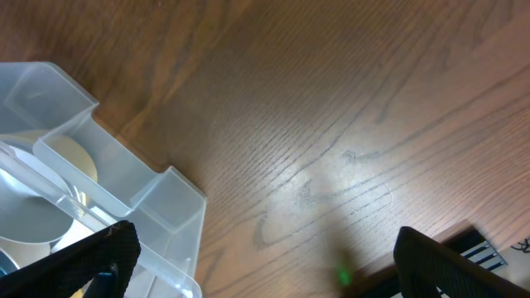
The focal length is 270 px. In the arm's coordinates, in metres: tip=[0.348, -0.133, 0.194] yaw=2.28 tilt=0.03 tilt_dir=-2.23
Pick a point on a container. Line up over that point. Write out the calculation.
Container: pixel (48, 125)
Spot straight below the gripper: (265, 105)
Offset right in the image ≈ -0.243 m
Offset up in the image ≈ -0.025 m
Image right, in the arm's axes = (cos(yaw), sin(yaw)) = (cos(2.28), sin(2.28)) = (-0.651, 0.759)
Image up, in the arm's axes = (-sin(yaw), cos(yaw)) = (-0.759, -0.651)
Move = offset right * image right + offset up * image up = -0.243 * (-0.651, 0.759) + (-0.025) * (-0.759, -0.651) = (0.177, -0.168) m
New position = tip + move = (0.348, -0.133) + (0.177, -0.168) = (0.525, -0.301) m
Length of the move = sqrt(0.177^2 + (-0.168)^2) = 0.244 m
Already lined up (within 0.02 m)? 0.244 >= 0.02, so no
